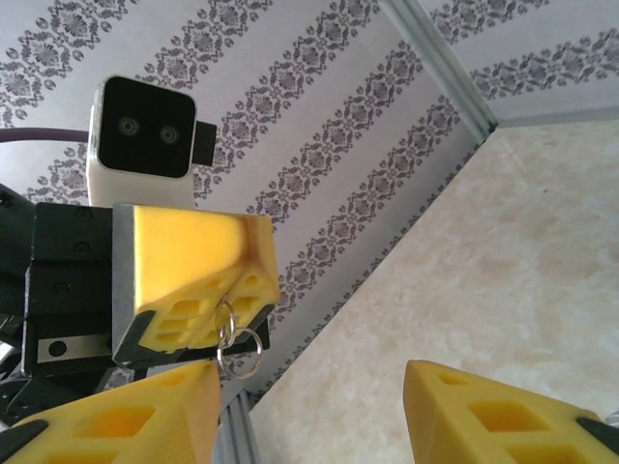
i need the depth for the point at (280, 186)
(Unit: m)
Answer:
It's roughly 0.697 m from the lens.
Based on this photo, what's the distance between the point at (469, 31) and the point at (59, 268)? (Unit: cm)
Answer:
The distance is about 71.7 cm.
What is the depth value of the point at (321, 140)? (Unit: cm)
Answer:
The depth is 70.3 cm.
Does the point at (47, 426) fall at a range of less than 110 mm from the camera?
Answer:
yes
